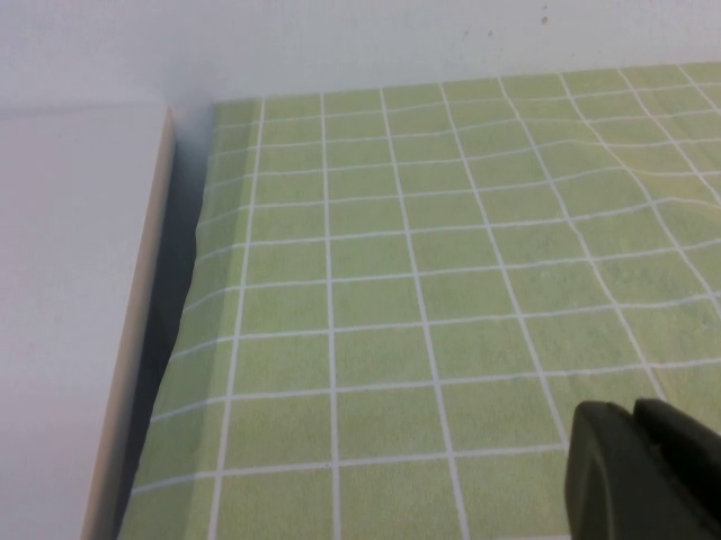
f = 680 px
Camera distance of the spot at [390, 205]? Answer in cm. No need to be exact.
43 cm.

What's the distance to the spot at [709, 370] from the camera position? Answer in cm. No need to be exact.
31 cm.

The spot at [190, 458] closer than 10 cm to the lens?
Nope.

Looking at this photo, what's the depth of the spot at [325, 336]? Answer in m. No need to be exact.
0.34 m.

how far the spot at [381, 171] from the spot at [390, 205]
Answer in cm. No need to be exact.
4 cm.

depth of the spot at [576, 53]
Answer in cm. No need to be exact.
56 cm.

